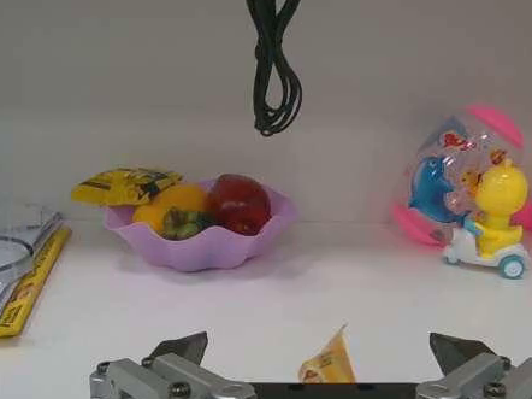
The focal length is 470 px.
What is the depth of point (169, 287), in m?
0.457
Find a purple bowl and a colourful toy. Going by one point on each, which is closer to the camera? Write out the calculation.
Purple bowl: at (218, 247), depth ≈ 46.2 cm
Colourful toy: at (488, 241), depth ≈ 51.0 cm
Comparison: 46.2 < 51.0
Closer: purple bowl
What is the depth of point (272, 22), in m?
0.340
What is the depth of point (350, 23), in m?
0.583
